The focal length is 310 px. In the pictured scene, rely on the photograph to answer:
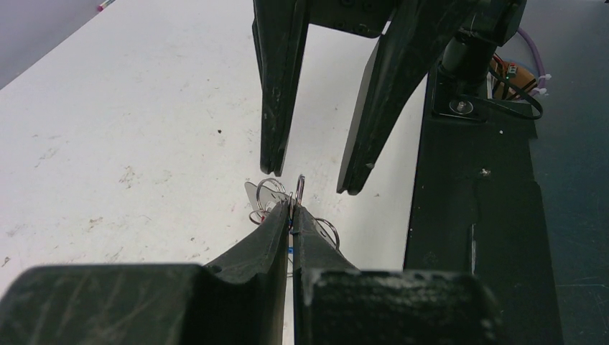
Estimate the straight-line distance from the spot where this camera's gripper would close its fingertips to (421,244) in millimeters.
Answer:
214

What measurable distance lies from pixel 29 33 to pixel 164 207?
53.5 cm

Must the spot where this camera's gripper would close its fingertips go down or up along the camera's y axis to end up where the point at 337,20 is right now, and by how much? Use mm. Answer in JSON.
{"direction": "up", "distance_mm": 86}

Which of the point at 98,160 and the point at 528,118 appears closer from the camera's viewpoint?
the point at 528,118

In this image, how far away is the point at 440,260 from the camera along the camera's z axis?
303 millimetres

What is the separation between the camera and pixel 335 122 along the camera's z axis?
0.425 meters

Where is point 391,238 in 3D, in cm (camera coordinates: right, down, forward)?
(9.2, 6.5, 32.3)

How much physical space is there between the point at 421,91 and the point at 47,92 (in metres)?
0.614

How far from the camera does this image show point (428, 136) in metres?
0.395

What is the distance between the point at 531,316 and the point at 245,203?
297 mm

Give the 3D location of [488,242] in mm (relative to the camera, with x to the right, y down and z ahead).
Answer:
(186, 66, 309)

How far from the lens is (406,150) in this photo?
1.273ft

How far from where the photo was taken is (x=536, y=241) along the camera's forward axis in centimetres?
30.6

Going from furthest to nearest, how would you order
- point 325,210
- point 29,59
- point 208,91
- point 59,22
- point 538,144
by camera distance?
point 59,22
point 29,59
point 208,91
point 538,144
point 325,210

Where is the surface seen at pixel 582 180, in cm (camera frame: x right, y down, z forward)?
(31.3, 0.5, 34.3)

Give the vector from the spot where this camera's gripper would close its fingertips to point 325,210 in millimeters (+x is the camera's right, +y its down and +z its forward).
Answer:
(31, 21, 198)

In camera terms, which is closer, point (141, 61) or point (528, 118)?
point (528, 118)

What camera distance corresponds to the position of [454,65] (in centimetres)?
42.6

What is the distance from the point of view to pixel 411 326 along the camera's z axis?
29 millimetres

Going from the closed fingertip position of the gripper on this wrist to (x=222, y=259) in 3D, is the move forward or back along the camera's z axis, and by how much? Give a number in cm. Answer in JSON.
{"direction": "back", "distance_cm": 6.6}

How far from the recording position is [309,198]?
14.13 inches

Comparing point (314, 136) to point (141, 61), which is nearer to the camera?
point (314, 136)

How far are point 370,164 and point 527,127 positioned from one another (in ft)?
1.252

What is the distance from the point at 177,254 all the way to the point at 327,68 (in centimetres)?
34.9

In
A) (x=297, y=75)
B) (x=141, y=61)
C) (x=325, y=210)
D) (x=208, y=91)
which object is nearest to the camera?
(x=297, y=75)

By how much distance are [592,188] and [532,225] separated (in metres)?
0.091

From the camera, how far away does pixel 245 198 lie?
0.366m
